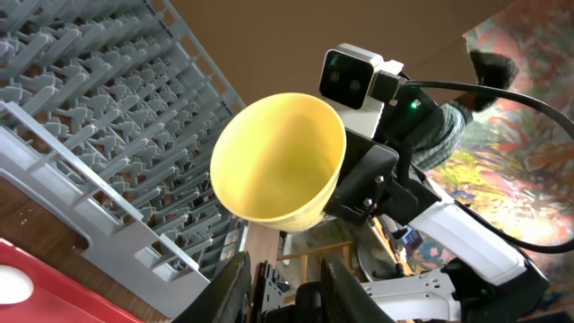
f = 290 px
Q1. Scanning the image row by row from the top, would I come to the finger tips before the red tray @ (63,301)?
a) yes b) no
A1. a) yes

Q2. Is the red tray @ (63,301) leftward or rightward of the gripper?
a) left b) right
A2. a) left

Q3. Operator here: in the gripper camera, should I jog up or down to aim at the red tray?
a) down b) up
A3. a) down

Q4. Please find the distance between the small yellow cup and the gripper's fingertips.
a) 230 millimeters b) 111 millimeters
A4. b) 111 millimeters

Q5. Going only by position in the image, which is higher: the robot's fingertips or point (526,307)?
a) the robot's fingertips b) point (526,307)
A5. a) the robot's fingertips

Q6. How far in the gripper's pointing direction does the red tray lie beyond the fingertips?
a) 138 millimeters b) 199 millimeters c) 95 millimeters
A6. a) 138 millimeters

